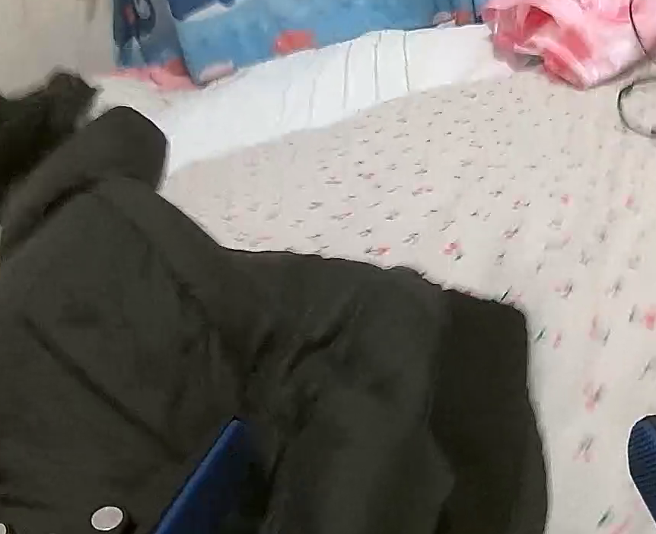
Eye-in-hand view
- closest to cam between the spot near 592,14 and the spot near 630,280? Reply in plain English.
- Going with the spot near 630,280.
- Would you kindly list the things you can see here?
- There is a dark jacket on a floral sheet, with pink fabric, blue patterned fabric, white fabric, a thin dark cord and some blue gripper parts around it.
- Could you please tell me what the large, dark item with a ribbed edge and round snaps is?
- A dark jacket
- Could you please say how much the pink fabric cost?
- I'm afraid I can't tell from the photo what the pink fabric cost.
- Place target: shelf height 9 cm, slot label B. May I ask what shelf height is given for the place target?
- 9 cm
